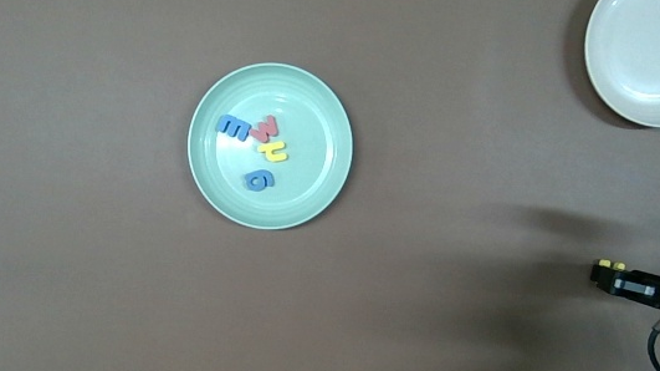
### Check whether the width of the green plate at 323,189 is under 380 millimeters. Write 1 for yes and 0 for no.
1

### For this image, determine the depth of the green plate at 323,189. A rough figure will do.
The depth is 23 inches.

